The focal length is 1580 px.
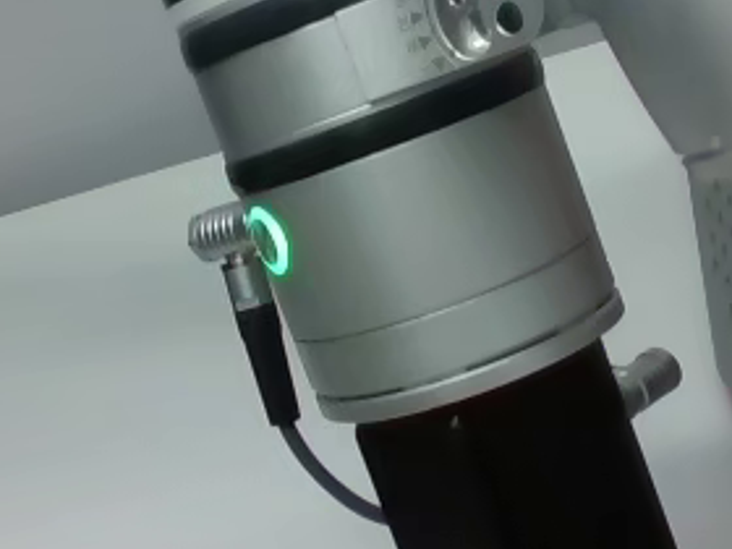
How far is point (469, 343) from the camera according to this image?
0.244 m

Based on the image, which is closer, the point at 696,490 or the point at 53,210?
the point at 696,490

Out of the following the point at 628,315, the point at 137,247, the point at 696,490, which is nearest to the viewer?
the point at 696,490

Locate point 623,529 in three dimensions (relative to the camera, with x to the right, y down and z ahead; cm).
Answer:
(4.1, 4.0, 25.5)

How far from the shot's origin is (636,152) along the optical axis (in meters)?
0.673

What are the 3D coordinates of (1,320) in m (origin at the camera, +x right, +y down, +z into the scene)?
(-0.153, 0.019, 0.659)

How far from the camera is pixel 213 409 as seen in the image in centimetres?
56.4

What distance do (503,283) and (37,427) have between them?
1.210ft

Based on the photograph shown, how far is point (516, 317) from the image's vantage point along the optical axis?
0.245 meters

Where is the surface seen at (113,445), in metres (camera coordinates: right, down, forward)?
(-0.089, 0.061, 0.557)

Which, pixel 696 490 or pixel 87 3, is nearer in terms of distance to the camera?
pixel 696 490

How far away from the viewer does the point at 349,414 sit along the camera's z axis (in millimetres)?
256

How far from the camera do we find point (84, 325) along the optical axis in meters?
0.639

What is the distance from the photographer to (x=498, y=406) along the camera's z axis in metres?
0.247

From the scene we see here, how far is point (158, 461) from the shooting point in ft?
1.783

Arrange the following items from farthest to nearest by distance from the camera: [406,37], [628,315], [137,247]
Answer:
[137,247] → [628,315] → [406,37]

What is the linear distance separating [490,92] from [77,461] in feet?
1.134

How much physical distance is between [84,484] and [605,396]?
319mm

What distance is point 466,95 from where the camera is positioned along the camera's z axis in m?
0.242

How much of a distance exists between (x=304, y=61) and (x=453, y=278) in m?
0.040

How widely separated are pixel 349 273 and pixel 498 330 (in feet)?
0.081

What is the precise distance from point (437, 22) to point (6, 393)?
0.406 m

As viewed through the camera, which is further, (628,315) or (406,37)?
(628,315)
